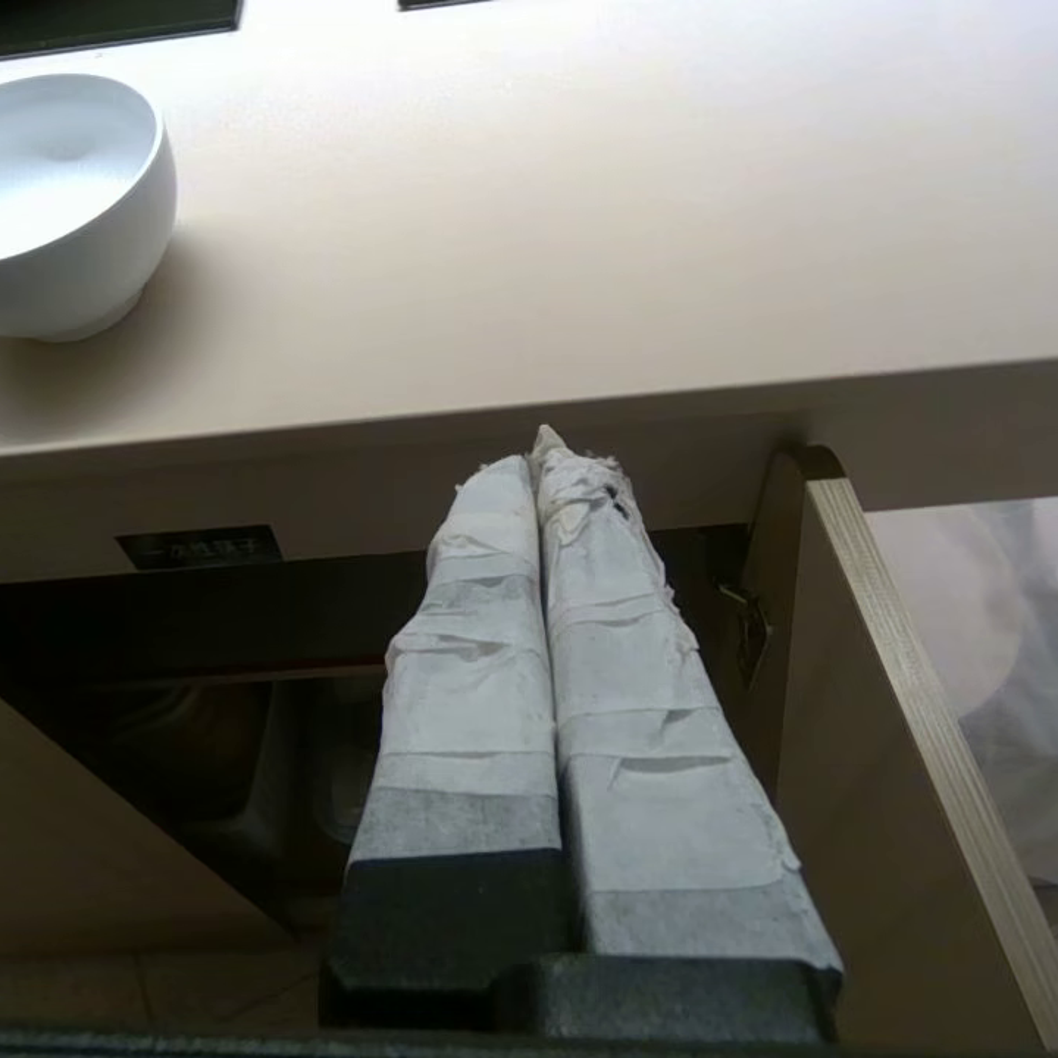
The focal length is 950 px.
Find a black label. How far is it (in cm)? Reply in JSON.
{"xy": [202, 548], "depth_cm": 41.6}
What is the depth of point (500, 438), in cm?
34.5
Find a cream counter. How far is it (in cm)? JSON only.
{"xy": [691, 193], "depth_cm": 38.3}
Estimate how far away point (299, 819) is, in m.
1.00
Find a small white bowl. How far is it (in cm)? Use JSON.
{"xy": [15, 206], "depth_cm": 38.8}
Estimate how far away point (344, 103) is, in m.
0.43
